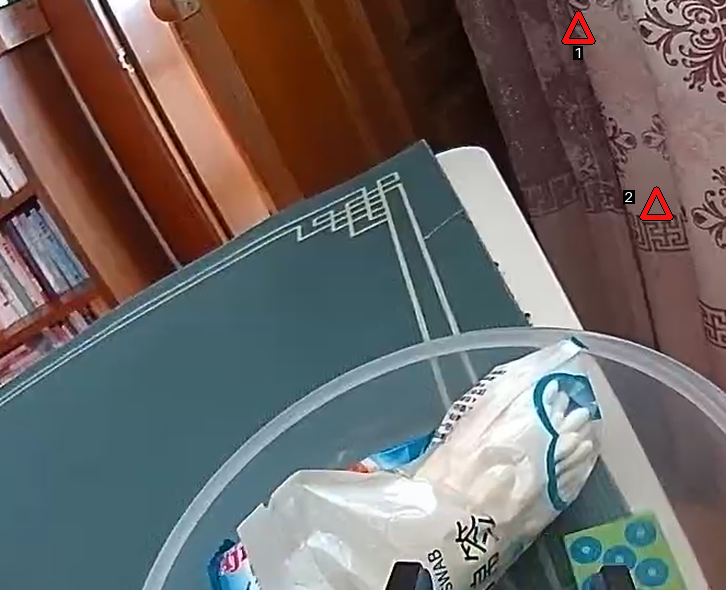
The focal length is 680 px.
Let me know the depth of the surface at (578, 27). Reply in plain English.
Relative to the camera, the surface at (578, 27) sits at a depth of 24.3 inches.

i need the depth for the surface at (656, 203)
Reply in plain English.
From the viewpoint of this photo, the surface at (656, 203) is 26.7 inches away.

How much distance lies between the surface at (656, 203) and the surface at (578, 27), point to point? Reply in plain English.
Taking depth into account, the surface at (656, 203) and the surface at (578, 27) are 8.3 inches apart.

